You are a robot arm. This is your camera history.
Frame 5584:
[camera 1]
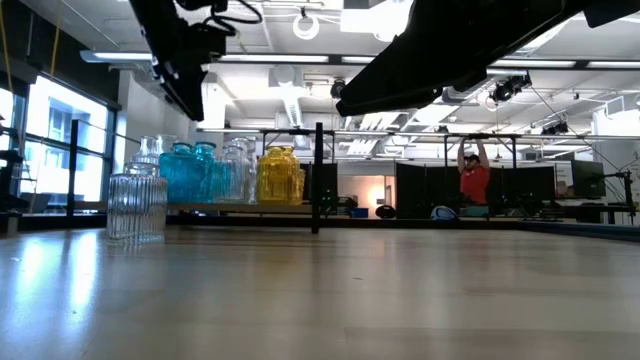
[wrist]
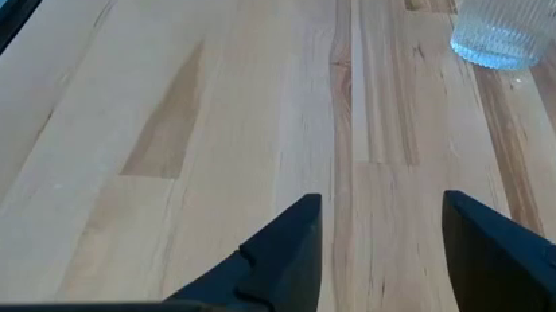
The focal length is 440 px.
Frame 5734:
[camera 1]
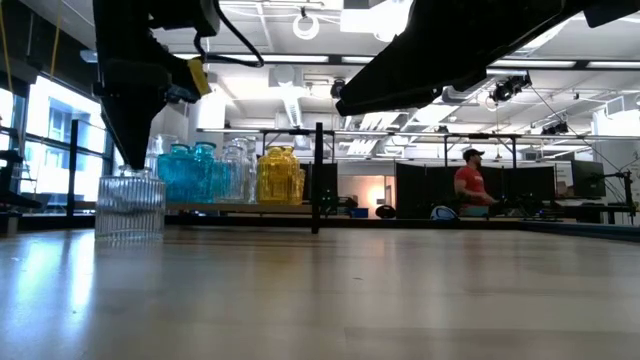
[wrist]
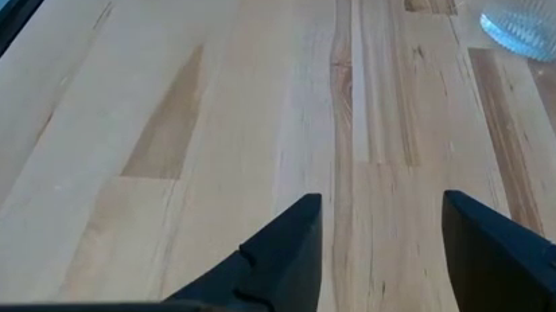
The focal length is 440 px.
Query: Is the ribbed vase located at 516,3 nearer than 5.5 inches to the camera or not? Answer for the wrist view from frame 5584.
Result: No
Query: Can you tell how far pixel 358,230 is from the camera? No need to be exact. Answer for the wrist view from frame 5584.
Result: 9 inches
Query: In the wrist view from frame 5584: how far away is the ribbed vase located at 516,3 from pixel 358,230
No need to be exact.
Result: 7 inches
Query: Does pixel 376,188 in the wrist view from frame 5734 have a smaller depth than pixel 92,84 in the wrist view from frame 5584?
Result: Yes
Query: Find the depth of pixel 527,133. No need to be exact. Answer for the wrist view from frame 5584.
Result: 10 inches
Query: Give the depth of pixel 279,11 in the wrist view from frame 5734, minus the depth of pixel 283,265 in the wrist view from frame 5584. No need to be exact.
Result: 11 inches
